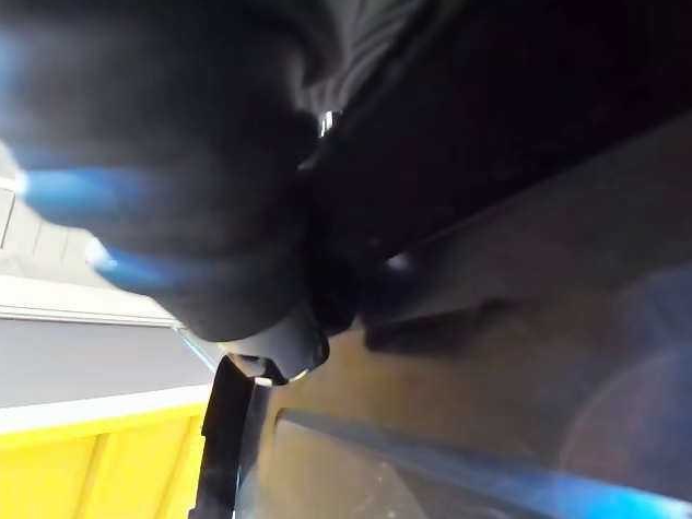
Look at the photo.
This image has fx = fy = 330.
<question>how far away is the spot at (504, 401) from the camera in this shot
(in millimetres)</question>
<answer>67 mm</answer>
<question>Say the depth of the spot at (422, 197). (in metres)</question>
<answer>0.086 m</answer>
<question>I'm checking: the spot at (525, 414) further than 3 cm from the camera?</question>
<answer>Yes</answer>
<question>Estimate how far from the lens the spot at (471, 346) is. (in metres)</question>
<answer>0.075 m</answer>
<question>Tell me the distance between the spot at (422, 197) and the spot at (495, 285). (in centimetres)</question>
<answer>2.8 cm</answer>
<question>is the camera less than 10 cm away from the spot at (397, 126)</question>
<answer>Yes</answer>
